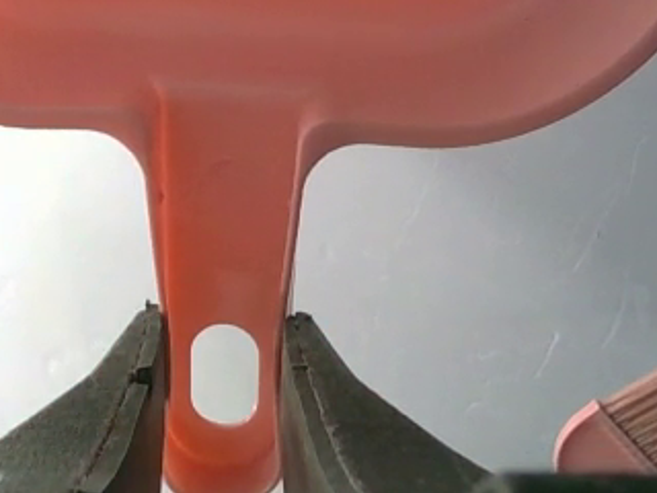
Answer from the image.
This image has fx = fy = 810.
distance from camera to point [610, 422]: 18.4 inches.
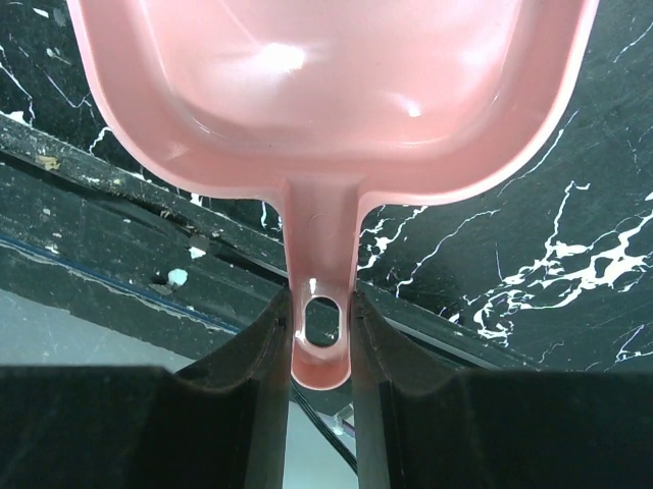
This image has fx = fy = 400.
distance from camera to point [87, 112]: 8.2 inches.
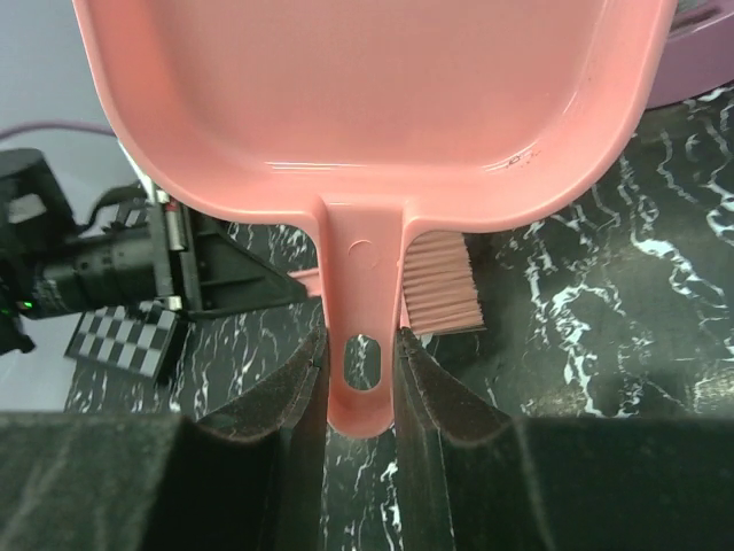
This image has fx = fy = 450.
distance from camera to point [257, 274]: 13.5 inches.
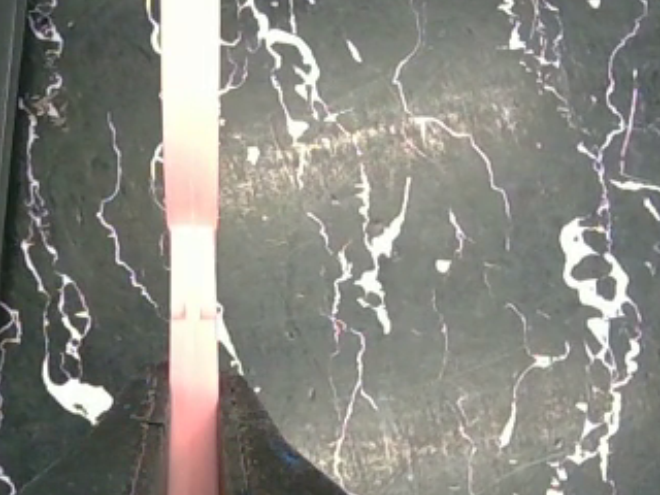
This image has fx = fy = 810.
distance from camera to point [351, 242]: 13.3 inches.
